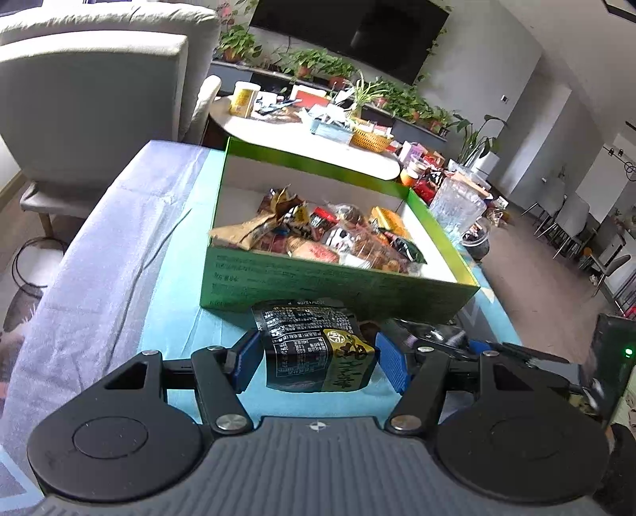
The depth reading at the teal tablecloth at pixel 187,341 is 20.7 cm.
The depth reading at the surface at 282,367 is 13.1 cm.
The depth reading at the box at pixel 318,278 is 23.7 cm.
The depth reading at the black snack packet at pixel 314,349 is 13.2 cm.
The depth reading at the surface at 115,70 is 35.7 cm.
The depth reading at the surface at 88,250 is 22.0 cm.
